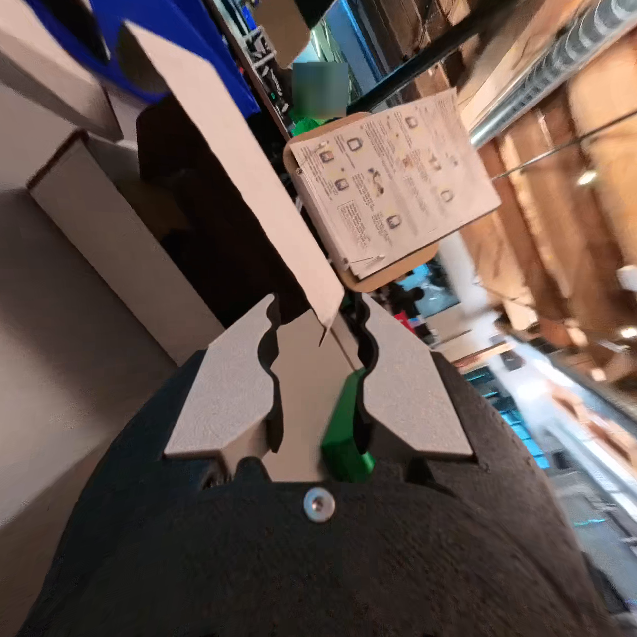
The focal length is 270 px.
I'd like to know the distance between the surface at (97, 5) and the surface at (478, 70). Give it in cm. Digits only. 438.4
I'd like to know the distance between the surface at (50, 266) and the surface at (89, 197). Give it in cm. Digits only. 4.4
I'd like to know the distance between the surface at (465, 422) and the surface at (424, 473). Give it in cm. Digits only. 1.8
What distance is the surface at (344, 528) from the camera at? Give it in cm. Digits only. 4.7
